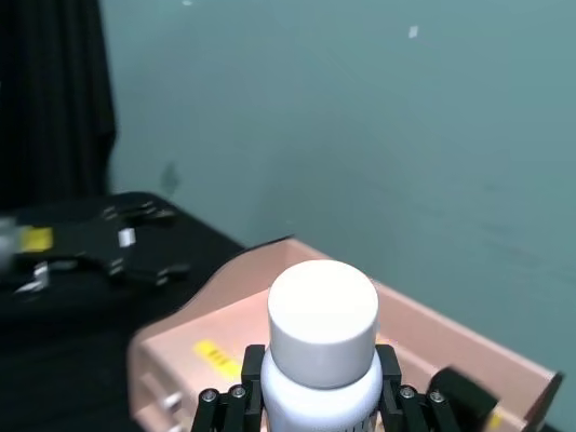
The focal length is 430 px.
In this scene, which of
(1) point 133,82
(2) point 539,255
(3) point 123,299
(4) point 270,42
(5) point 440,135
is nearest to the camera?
(2) point 539,255

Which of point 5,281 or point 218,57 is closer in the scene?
point 5,281

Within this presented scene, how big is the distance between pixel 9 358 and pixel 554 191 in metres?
0.569

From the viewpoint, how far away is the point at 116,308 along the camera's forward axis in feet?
1.749

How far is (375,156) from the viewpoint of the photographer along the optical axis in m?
0.532

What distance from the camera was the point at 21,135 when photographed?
0.926 meters

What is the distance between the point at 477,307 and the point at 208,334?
11.91 inches

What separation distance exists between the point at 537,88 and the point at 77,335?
21.35 inches

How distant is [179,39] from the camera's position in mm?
762

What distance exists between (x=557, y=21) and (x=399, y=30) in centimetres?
15.9

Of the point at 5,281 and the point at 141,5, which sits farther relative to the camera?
the point at 141,5

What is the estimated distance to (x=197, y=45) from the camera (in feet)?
2.409

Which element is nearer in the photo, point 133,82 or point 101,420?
point 101,420

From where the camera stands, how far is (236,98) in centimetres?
69.2

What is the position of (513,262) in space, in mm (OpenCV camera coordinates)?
(238, 50, 438)

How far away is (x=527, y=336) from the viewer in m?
0.442

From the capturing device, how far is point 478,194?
45.1 cm

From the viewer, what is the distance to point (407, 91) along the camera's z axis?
19.08 inches

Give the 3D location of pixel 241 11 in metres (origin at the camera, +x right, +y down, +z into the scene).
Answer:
(-0.069, -0.306, 0.644)

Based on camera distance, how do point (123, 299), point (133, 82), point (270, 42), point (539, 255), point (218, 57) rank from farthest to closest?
point (133, 82)
point (218, 57)
point (270, 42)
point (123, 299)
point (539, 255)

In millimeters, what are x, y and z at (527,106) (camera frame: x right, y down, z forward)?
(230, -105, 401)

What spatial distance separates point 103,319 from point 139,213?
0.153 meters

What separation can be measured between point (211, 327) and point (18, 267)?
174 millimetres
